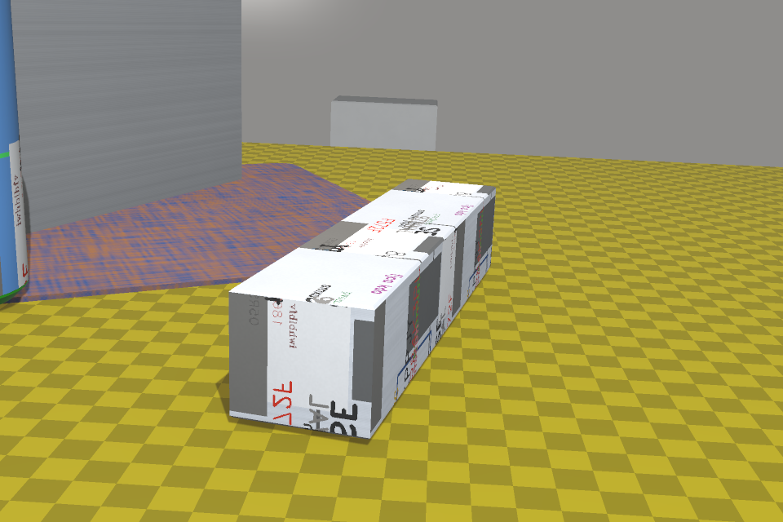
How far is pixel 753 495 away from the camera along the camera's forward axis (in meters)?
0.232

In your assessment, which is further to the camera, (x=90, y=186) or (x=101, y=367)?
(x=90, y=186)

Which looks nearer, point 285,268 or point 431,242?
point 285,268

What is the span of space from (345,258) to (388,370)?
42 millimetres

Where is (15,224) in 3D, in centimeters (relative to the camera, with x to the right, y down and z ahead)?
(-13.9, -1.3, 34.2)

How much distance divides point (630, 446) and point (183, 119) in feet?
1.216

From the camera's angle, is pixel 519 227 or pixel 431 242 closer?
pixel 431 242

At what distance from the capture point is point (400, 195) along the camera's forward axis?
0.382 metres

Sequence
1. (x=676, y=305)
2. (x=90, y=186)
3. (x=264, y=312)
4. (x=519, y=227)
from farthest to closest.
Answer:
(x=519, y=227) → (x=90, y=186) → (x=676, y=305) → (x=264, y=312)

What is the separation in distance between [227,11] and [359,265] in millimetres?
344

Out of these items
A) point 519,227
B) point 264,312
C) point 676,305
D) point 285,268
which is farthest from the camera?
point 519,227

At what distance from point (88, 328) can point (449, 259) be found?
13.1 cm

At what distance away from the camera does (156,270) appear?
396 mm

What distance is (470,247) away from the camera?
0.364m

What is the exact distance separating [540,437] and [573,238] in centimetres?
24.8

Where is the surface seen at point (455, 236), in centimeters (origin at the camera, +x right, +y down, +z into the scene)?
(2.3, -0.9, 33.2)

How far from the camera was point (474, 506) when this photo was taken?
0.725ft

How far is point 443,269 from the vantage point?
317mm

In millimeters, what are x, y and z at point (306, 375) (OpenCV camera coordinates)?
(-23, 31, 248)

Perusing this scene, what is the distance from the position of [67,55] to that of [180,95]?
9.2 centimetres

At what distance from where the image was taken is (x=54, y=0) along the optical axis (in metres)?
0.442

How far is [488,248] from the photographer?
0.408 metres

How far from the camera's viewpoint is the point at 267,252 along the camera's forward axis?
43.2 centimetres
